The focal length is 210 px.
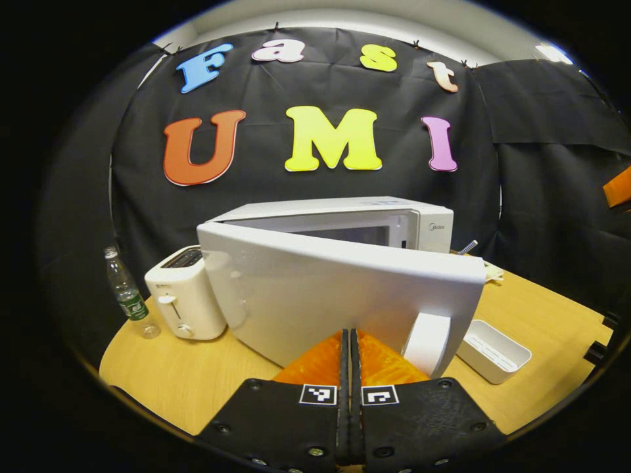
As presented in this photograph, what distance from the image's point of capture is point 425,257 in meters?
0.12

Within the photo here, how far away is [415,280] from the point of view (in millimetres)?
111

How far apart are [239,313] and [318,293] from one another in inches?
6.51

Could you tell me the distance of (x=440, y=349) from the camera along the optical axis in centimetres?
8.8

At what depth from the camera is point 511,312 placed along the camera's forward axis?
28.8 centimetres

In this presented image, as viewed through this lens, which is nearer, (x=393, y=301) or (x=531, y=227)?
(x=393, y=301)

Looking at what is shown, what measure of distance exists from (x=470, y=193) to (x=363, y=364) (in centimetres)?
105.4

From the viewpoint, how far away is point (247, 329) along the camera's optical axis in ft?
0.88

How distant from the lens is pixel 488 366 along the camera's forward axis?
0.16m

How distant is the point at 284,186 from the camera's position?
69.4cm

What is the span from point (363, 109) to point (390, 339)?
2.879ft

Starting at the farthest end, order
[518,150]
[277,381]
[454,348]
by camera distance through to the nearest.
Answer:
[518,150]
[454,348]
[277,381]

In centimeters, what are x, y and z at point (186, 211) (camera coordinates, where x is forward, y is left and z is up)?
(63.2, 45.4, 9.6)

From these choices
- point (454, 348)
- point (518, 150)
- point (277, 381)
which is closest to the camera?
point (277, 381)

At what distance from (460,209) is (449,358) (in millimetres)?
929

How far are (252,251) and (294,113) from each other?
0.70 meters

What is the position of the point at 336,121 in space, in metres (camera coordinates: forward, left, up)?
(0.684, -0.059, 0.492)

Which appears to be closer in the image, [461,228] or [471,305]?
[471,305]

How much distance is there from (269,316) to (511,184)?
120.1cm

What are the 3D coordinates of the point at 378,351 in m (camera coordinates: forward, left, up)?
(0.103, -0.034, -0.078)

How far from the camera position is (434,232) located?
1.017ft

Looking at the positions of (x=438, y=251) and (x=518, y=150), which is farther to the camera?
(x=518, y=150)

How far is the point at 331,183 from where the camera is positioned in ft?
2.36
